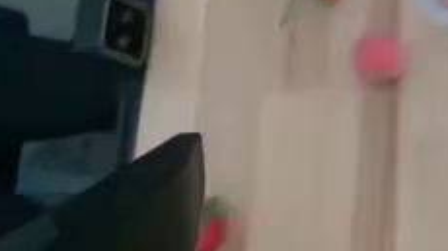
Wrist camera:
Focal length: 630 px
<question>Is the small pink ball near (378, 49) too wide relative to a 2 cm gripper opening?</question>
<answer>yes</answer>
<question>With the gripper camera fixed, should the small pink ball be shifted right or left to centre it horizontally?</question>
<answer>left</answer>
